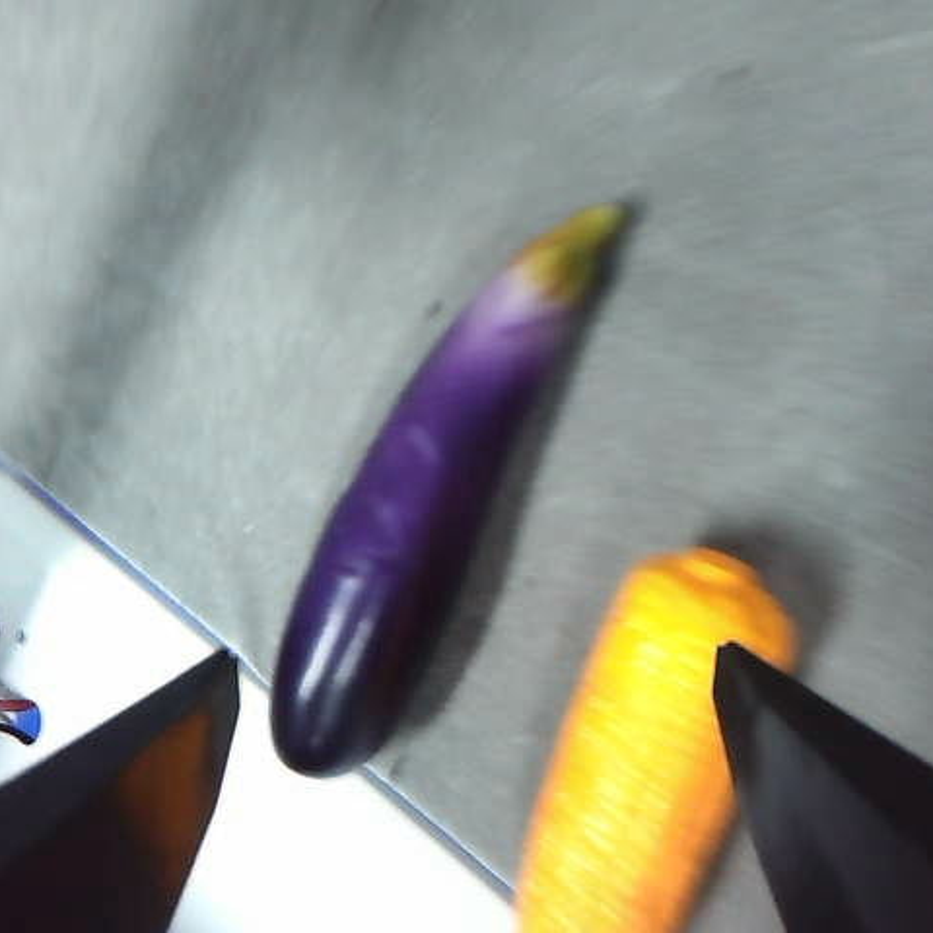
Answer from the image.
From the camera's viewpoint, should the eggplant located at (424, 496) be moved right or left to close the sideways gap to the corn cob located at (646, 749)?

Right.

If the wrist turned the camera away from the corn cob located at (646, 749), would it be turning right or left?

Left.

